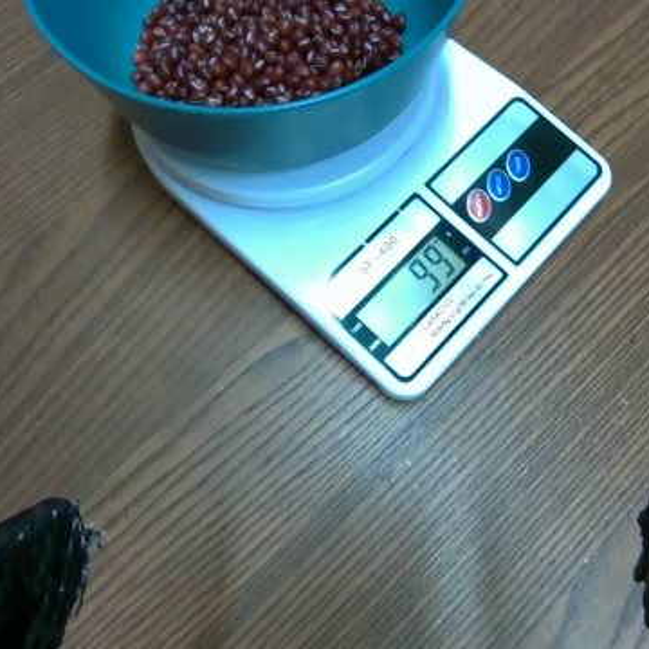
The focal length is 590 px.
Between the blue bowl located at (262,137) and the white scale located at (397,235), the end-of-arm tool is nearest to the blue bowl.
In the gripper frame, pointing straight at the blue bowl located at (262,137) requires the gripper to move up.
